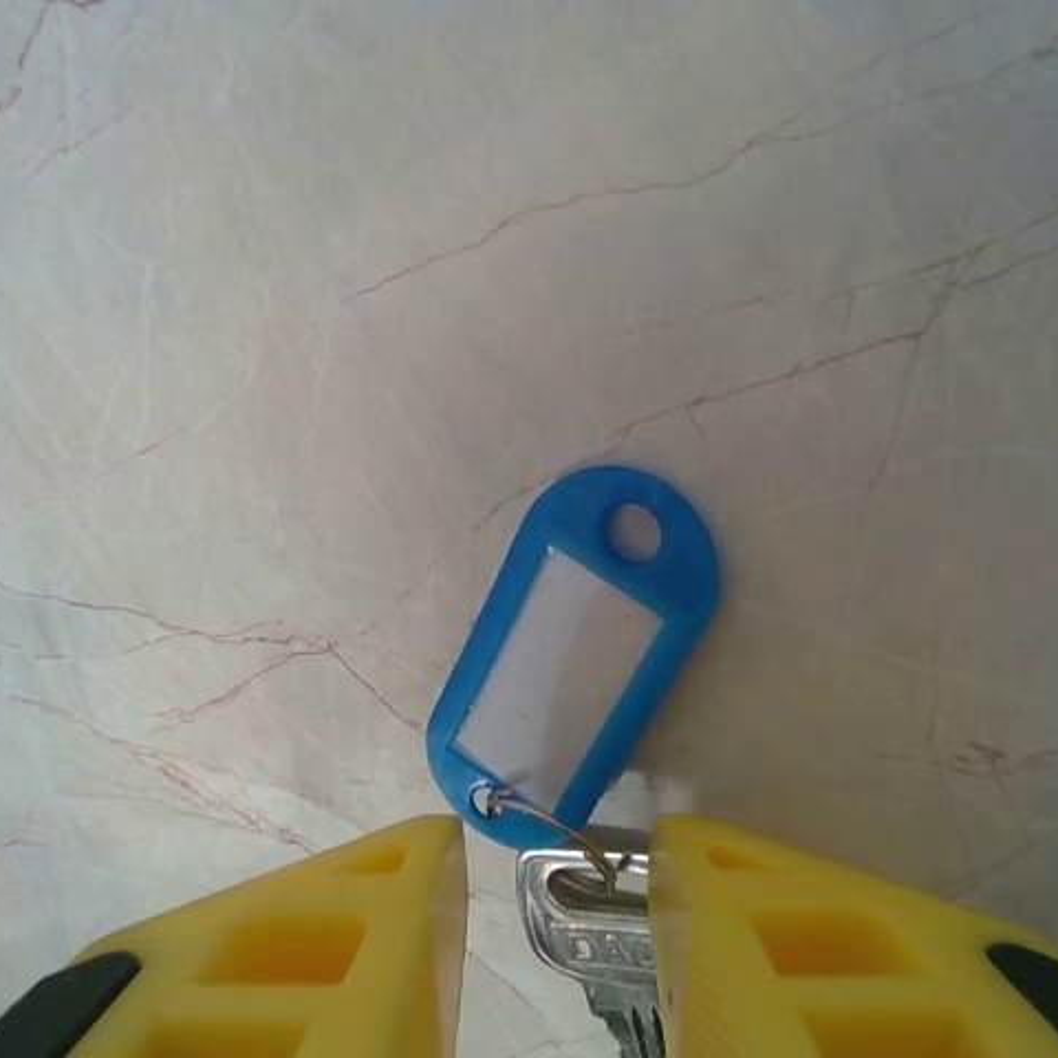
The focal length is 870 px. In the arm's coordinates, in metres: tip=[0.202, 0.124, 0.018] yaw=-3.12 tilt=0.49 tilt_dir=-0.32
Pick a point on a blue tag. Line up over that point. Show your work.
Blue tag: at (580, 662)
Going straight down, the gripper lands at: (581, 822)
Offset right in the image ≈ -0.001 m
Offset up in the image ≈ 0.020 m
Image right, in the arm's axes = (cos(yaw), sin(yaw)) = (cos(-3.12), sin(-3.12)) = (-1.000, -0.022)
Image up, in the arm's axes = (-sin(yaw), cos(yaw)) = (0.022, -1.000)
Move = offset right * image right + offset up * image up = -0.001 * (-1.000, -0.022) + 0.020 * (0.022, -1.000) = (0.001, -0.020) m
Target = tip + move = (0.202, 0.124) + (0.001, -0.020) = (0.203, 0.104) m
Distance to move = sqrt(0.001^2 + (-0.020)^2) = 0.02002 m
Lined up before the move (within 0.02 m)? 0.02002 >= 0.02, so no
